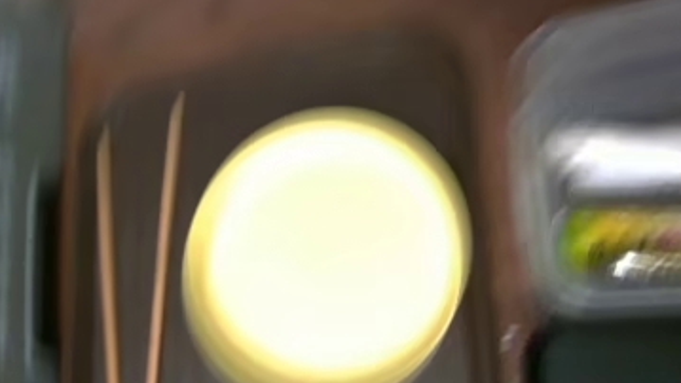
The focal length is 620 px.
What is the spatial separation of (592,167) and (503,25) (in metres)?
0.113

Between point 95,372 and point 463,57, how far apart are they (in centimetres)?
34.4

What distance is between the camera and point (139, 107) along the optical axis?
0.484 meters

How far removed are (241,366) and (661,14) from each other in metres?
0.333

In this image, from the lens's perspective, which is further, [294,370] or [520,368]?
[294,370]

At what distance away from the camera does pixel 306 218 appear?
420 mm

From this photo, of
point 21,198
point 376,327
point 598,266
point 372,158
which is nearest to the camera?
point 598,266

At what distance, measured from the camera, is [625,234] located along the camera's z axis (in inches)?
14.21

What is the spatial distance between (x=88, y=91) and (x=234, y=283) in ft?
0.737

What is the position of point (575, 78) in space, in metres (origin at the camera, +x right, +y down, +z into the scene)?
(0.138, -0.066, 0.399)

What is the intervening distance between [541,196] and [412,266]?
8.4 centimetres

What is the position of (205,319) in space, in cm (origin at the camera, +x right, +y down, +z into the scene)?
(-9.5, 9.0, 42.0)

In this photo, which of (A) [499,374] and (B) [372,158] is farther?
(B) [372,158]

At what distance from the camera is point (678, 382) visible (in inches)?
13.53

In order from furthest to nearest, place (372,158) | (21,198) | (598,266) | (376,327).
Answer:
1. (21,198)
2. (372,158)
3. (376,327)
4. (598,266)

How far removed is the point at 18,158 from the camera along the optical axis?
0.473m

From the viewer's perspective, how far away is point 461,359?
0.373 meters

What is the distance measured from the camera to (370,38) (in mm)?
447

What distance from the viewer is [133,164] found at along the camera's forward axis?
1.552 ft

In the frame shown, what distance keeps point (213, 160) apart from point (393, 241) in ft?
0.490

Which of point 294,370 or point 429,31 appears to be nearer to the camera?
point 294,370

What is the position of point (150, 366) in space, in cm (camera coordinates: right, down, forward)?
(-13.8, 12.8, 42.5)

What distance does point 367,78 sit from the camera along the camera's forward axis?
43.6 cm
